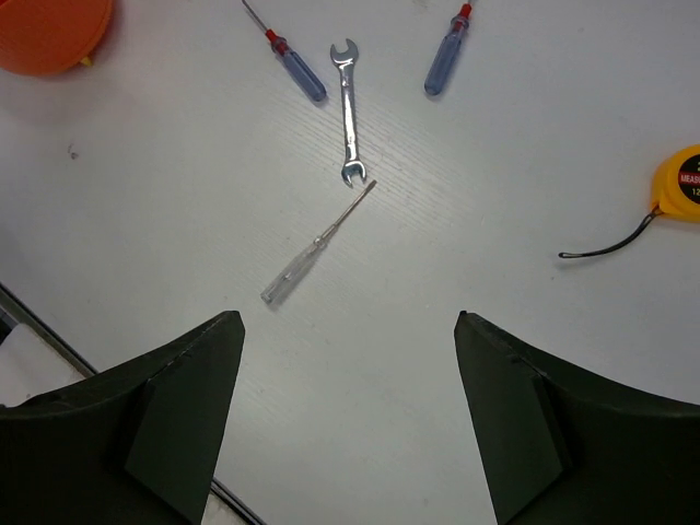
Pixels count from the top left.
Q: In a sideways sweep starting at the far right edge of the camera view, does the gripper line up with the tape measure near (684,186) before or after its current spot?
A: Before
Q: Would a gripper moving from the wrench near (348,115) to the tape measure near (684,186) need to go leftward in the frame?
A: No
